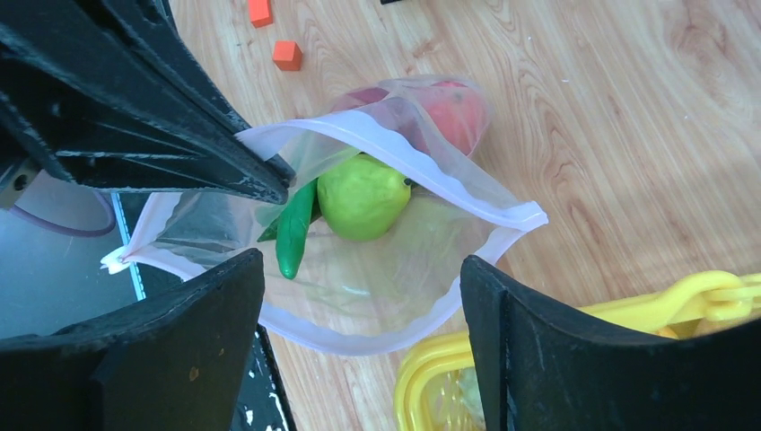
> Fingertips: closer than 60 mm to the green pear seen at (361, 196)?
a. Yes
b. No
b. No
